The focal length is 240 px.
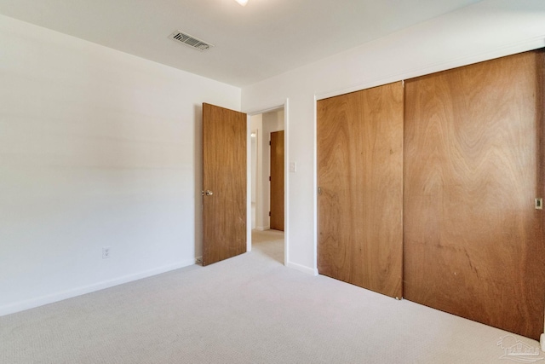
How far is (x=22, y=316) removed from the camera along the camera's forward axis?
6.53ft

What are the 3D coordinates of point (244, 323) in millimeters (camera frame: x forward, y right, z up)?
(1894, -217, -1108)

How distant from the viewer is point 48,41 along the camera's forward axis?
2.19 meters

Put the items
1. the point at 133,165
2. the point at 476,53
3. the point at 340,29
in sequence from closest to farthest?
the point at 476,53 → the point at 340,29 → the point at 133,165

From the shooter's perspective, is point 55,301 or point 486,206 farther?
point 55,301

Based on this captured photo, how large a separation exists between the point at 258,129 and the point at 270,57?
2564 millimetres

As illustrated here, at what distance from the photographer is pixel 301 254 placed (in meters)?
2.96

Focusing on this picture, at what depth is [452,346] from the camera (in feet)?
5.36

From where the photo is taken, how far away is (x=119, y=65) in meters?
2.58

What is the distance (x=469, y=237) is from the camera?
1.91 m

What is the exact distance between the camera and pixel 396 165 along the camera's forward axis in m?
2.26

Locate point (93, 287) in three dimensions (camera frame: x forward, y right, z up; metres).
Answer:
(2.42, -1.80, -1.06)

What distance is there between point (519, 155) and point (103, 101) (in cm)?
363

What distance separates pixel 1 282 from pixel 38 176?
906 mm

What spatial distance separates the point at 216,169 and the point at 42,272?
1967 mm

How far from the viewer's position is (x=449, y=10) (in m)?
1.90

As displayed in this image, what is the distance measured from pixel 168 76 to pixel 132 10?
1055 millimetres

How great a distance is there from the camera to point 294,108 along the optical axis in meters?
3.00

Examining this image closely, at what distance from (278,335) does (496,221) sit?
1818mm

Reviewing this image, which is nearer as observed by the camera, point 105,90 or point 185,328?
point 185,328

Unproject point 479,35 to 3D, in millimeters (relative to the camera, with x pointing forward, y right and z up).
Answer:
(1814, 1551, 1100)

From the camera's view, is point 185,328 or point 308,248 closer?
point 185,328

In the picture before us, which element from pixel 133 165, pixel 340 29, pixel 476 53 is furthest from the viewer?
pixel 133 165
